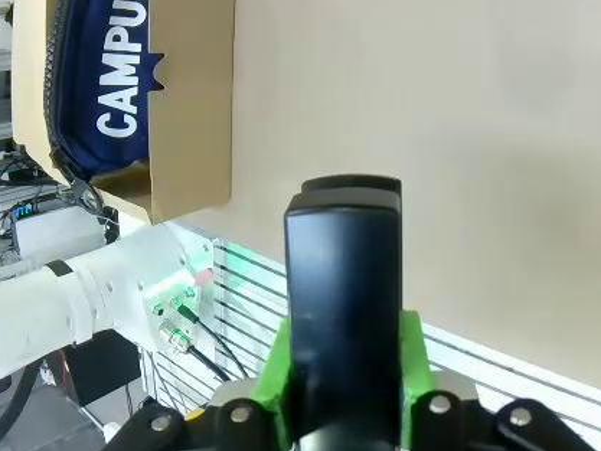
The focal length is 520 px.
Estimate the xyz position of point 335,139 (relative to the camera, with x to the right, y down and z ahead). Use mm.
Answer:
(25, -63, 373)

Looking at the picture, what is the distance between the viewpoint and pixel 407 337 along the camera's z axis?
132 millimetres

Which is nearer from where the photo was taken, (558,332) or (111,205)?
(558,332)

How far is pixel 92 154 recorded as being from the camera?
1.417 feet

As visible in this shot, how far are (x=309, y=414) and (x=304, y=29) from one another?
0.307 meters

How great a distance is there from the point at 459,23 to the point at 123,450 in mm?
292

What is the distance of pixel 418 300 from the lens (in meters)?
0.365

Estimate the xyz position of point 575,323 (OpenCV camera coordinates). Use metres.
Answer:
(0.174, 0.063, 0.293)

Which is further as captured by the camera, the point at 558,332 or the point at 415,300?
the point at 415,300

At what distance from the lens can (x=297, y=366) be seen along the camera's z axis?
12.2 cm

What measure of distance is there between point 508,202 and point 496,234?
22 mm

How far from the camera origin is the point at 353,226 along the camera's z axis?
11.5 centimetres

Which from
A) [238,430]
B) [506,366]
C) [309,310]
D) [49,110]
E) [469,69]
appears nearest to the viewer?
[238,430]

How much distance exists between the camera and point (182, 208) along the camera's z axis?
0.417 m

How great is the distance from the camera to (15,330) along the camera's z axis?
1.764 ft

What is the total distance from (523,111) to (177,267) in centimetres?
55.0

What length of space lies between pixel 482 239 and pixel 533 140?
7.4 centimetres

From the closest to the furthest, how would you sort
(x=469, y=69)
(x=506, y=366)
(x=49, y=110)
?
(x=469, y=69) → (x=49, y=110) → (x=506, y=366)

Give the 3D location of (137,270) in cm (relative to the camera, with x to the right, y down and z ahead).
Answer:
(-22.5, 6.2, 69.3)

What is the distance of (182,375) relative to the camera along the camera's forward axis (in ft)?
2.722

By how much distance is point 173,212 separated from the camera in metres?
0.411

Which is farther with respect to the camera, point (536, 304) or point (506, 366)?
point (506, 366)

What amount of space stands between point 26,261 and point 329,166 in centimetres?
204.9
